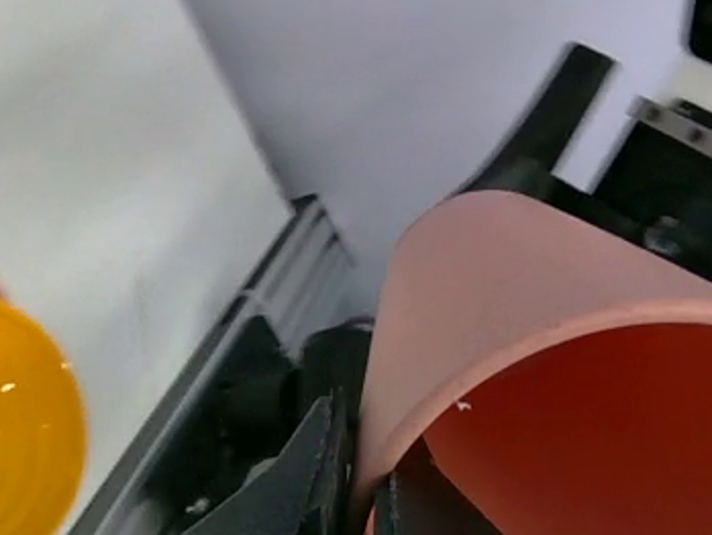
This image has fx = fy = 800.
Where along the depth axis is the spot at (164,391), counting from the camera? 0.560 m
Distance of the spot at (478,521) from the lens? 0.086 m
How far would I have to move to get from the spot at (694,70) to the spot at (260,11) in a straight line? 0.490 m
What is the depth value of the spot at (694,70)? 0.319 m
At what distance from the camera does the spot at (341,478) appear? 0.103 m
